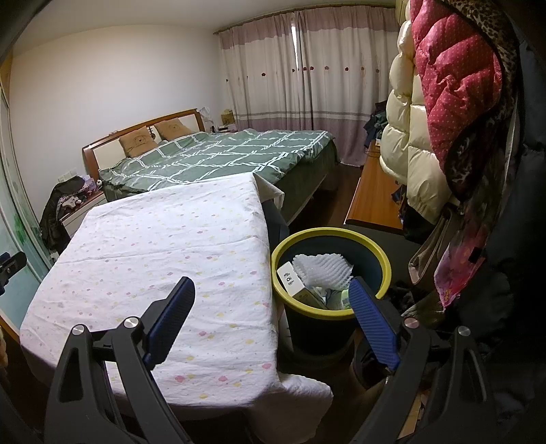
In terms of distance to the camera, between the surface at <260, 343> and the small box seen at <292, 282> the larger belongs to the small box seen at <292, 282>.
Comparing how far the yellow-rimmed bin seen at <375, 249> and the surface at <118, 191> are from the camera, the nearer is the yellow-rimmed bin seen at <375, 249>.
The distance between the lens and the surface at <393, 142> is 0.38 m.
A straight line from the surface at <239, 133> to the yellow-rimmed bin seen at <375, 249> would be 2.27 m long.
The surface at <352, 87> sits 2.23 m from the camera.
